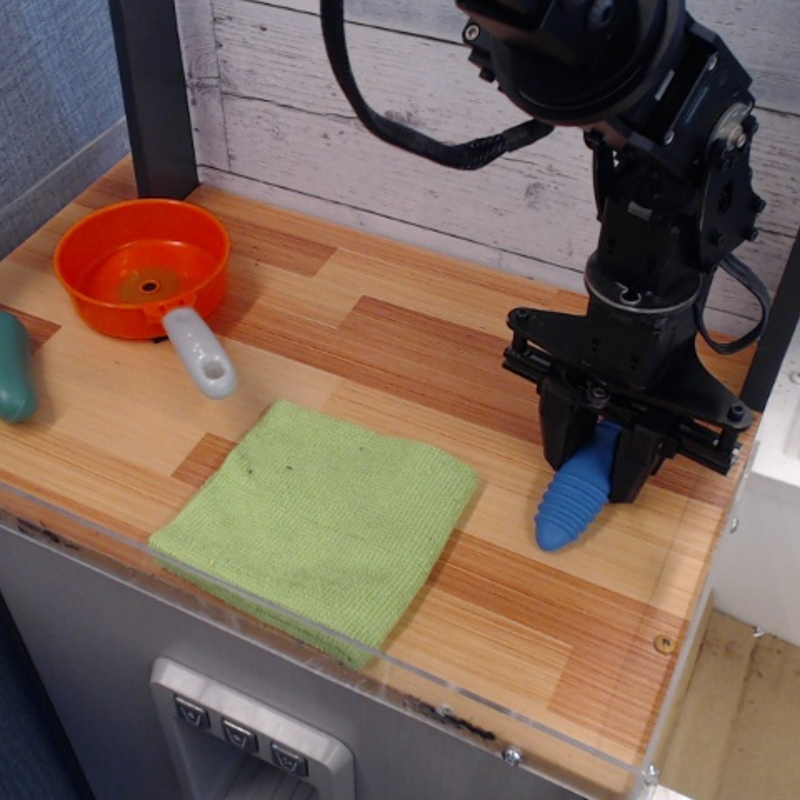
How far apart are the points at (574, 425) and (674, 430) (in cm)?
4.6
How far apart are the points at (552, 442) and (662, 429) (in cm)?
5.3
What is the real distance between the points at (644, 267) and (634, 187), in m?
0.027
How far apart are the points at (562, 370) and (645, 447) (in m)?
0.045
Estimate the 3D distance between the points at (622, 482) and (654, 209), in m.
0.129
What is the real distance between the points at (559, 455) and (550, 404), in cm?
3.0
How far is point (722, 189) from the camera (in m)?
0.315
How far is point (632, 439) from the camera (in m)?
0.395
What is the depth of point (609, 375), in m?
0.387
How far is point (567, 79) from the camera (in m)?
0.246
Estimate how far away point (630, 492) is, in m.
0.416
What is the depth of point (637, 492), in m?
0.414
